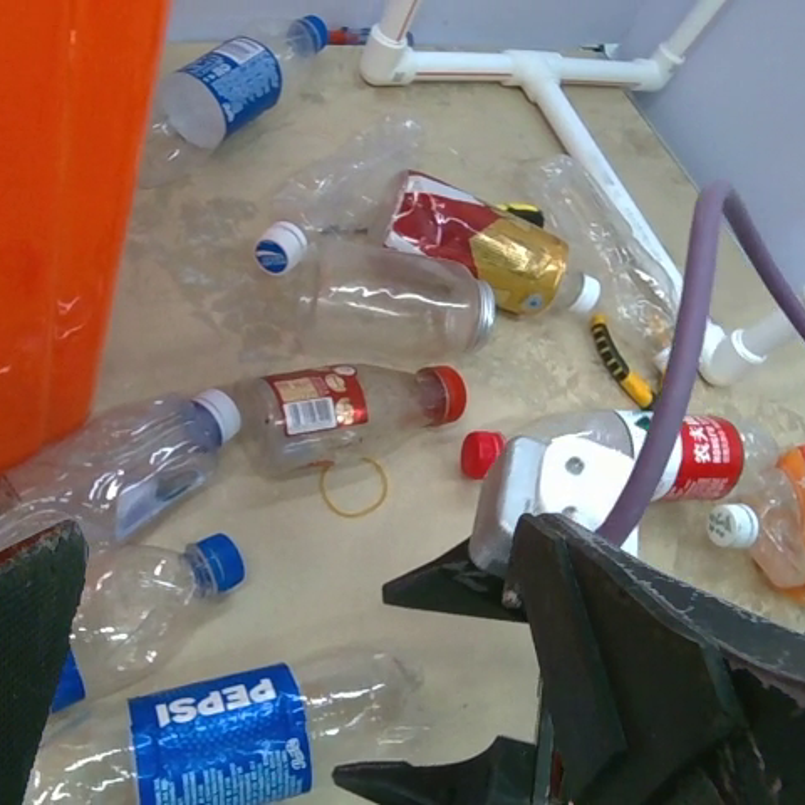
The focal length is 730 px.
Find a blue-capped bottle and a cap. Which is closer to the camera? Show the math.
Blue-capped bottle: pixel (155, 587), depth: about 37.2 cm
Cap: pixel (284, 244), depth: about 48.3 cm
Depths: 37.2 < 48.3
Closer: blue-capped bottle
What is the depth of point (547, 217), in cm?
62.4
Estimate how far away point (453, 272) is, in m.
0.499
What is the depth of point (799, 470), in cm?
52.8
